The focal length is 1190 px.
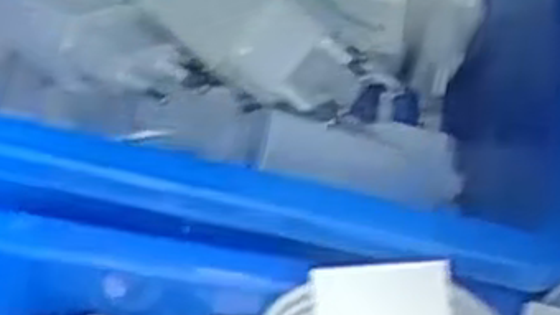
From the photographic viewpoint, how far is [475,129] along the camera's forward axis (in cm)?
42.0

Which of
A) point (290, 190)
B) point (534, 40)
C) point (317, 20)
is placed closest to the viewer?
point (290, 190)

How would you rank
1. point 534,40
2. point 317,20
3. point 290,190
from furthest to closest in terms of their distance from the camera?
point 534,40
point 317,20
point 290,190

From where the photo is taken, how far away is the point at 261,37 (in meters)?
0.360

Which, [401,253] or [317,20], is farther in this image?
[317,20]

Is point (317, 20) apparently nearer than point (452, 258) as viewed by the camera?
No

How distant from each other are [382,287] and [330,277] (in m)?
0.014

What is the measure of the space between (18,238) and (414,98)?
0.172 m

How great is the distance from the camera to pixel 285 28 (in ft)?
1.176

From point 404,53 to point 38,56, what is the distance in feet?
0.448

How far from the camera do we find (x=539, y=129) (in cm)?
42.0

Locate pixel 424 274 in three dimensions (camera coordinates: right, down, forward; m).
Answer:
(0.038, 0.031, 0.321)

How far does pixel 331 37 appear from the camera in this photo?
0.362m

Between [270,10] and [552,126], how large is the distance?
12.0 cm

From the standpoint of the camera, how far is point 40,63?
1.200 ft

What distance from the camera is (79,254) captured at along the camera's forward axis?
0.331m

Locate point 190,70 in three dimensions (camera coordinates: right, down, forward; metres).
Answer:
(-0.028, -0.027, 0.371)

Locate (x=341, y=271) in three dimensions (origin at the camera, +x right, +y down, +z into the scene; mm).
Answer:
(16, 31, 322)

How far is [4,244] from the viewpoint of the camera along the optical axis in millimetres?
327

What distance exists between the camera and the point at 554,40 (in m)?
0.431

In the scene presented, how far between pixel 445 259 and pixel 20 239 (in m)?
0.117

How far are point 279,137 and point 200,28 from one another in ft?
0.134
